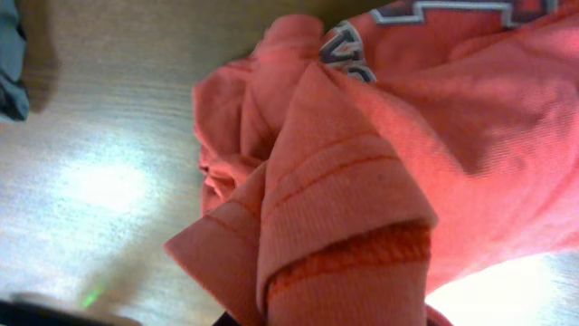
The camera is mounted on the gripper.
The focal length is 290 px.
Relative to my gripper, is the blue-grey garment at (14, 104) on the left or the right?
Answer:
left
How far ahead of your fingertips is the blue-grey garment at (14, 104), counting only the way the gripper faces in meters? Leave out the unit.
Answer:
0.188
